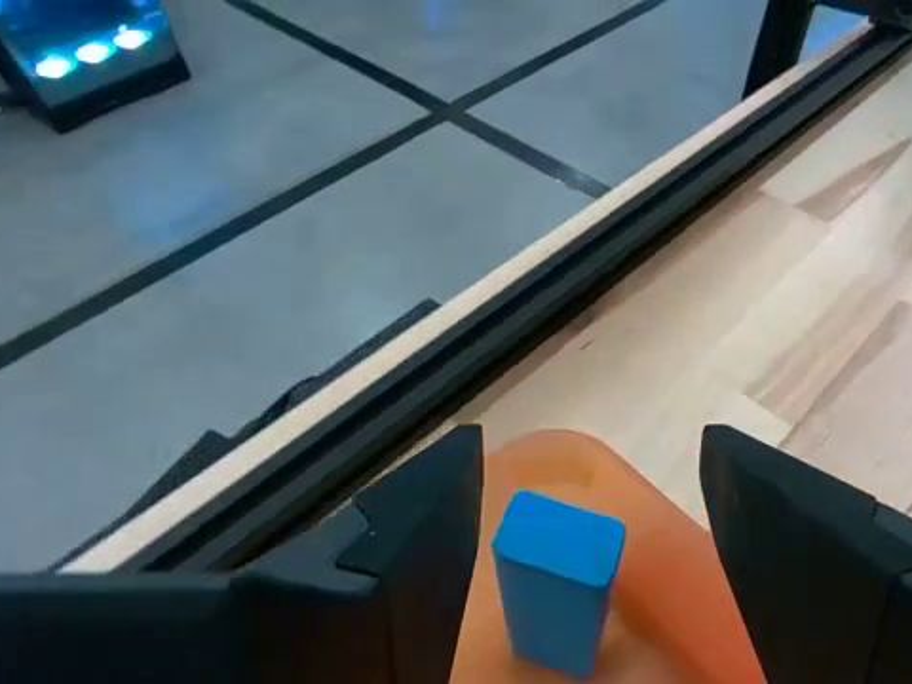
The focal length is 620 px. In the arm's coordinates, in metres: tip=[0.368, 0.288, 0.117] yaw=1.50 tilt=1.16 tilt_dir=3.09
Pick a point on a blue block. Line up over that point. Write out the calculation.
Blue block: at (559, 569)
Spot straight below the gripper: (593, 523)
Error right in the image ≈ -0.007 m
Error up in the image ≈ -0.009 m
Image right, in the arm's axes = (cos(yaw), sin(yaw)) = (cos(1.50), sin(1.50)) = (0.071, 0.997)
Image up, in the arm's axes = (-sin(yaw), cos(yaw)) = (-0.997, 0.071)
Move = error right × image right + error up × image up = -0.007 × (0.071, 0.997) + (-0.009) × (-0.997, 0.071) = (0.008, -0.008) m
Goal = tip + move = (0.368, 0.288) + (0.008, -0.008) = (0.376, 0.280) m
Distance to move = √(0.008² + (-0.008)²) = 0.011 m
Lined up before the move (within 0.02 m)? 0.011 < 0.02, so yes
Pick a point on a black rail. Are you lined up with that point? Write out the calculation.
Black rail: at (553, 285)
Spot straight below the gripper: (593, 523)
Error right in the image ≈ -0.008 m
Error up in the image ≈ 0.138 m
Image right, in the arm's axes = (cos(yaw), sin(yaw)) = (cos(1.50), sin(1.50)) = (0.071, 0.997)
Image up, in the arm's axes = (-sin(yaw), cos(yaw)) = (-0.997, 0.071)
Move = error right × image right + error up × image up = -0.008 × (0.071, 0.997) + 0.138 × (-0.997, 0.071) = (-0.138, 0.002) m
Goal = tip + move = (0.368, 0.288) + (-0.138, 0.002) = (0.230, 0.290) m
Distance to move = √((-0.138)² + 0.002²) = 0.138 m
Lined up (within 0.02 m)? 0.138 ≥ 0.02, so no
